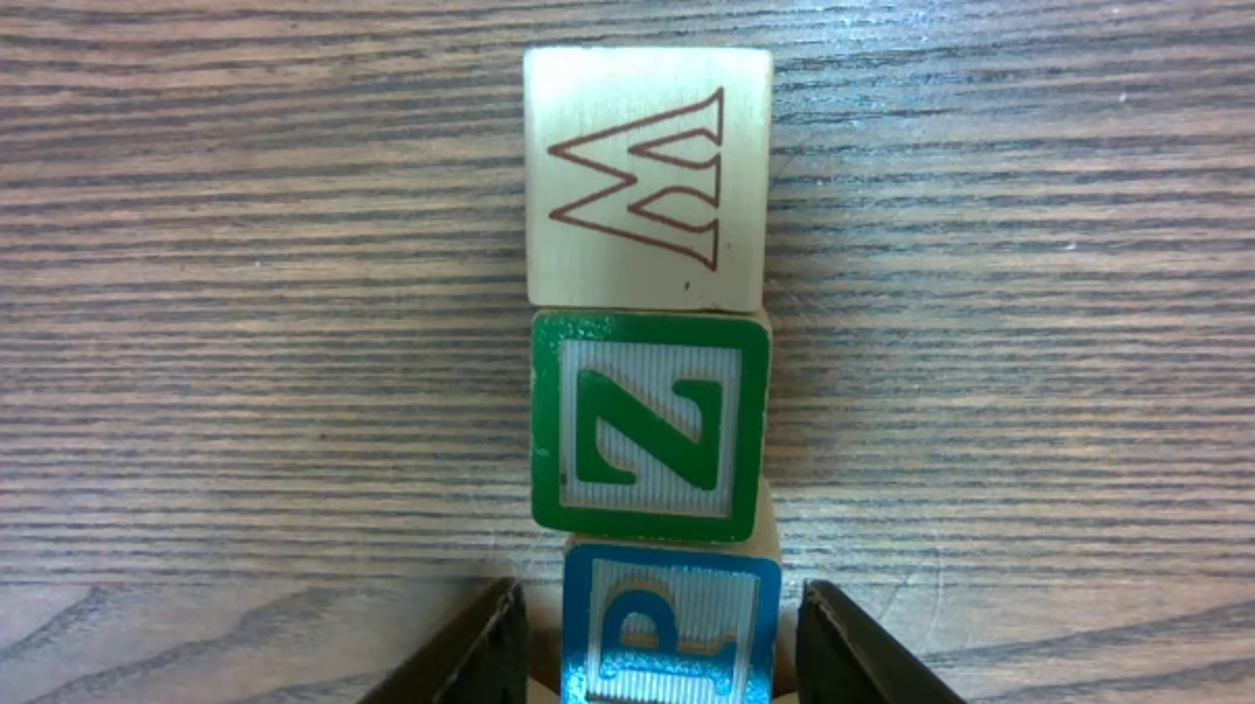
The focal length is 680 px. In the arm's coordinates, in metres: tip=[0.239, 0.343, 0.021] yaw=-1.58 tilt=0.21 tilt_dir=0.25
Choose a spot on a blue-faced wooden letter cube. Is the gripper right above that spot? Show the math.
Blue-faced wooden letter cube: pixel (672, 609)
Spot straight below the gripper: (657, 618)
Error right in the image ≈ 0.002 m
Error up in the image ≈ 0.003 m
Image right, in the arm's axes = (cos(yaw), sin(yaw)) = (cos(-1.58), sin(-1.58)) = (-0.009, -1.000)
Image up, in the arm's axes = (-sin(yaw), cos(yaw)) = (1.000, -0.009)
Move = error right × image right + error up × image up = 0.002 × (-0.009, -1.000) + 0.003 × (1.000, -0.009) = (0.003, -0.002) m
Target = tip + move = (0.239, 0.343) + (0.003, -0.002) = (0.242, 0.341) m
Length of the move = √(0.003² + (-0.002)²) = 0.004 m
Lined up (within 0.02 m)? 0.004 < 0.02, so yes
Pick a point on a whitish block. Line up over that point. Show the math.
Whitish block: pixel (649, 117)
Spot straight below the gripper: (657, 618)
Error right in the image ≈ -0.001 m
Error up in the image ≈ 0.067 m
Image right, in the arm's axes = (cos(yaw), sin(yaw)) = (cos(-1.58), sin(-1.58)) = (-0.009, -1.000)
Image up, in the arm's axes = (-sin(yaw), cos(yaw)) = (1.000, -0.009)
Move = error right × image right + error up × image up = -0.001 × (-0.009, -1.000) + 0.067 × (1.000, -0.009) = (0.067, 0.000) m
Target = tip + move = (0.239, 0.343) + (0.067, 0.000) = (0.306, 0.343) m
Length of the move = √(0.067² + 0.000²) = 0.067 m
Lined up to begin with (within 0.02 m)? 0.067 ≥ 0.02, so no
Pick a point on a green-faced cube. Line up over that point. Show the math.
Green-faced cube: pixel (649, 381)
Spot straight below the gripper: (657, 618)
Error right in the image ≈ -0.001 m
Error up in the image ≈ 0.035 m
Image right, in the arm's axes = (cos(yaw), sin(yaw)) = (cos(-1.58), sin(-1.58)) = (-0.009, -1.000)
Image up, in the arm's axes = (-sin(yaw), cos(yaw)) = (1.000, -0.009)
Move = error right × image right + error up × image up = -0.001 × (-0.009, -1.000) + 0.035 × (1.000, -0.009) = (0.035, 0.001) m
Target = tip + move = (0.239, 0.343) + (0.035, 0.001) = (0.274, 0.344) m
Length of the move = √(0.035² + 0.001²) = 0.035 m
Lined up to begin with (within 0.02 m)? 0.035 ≥ 0.02, so no
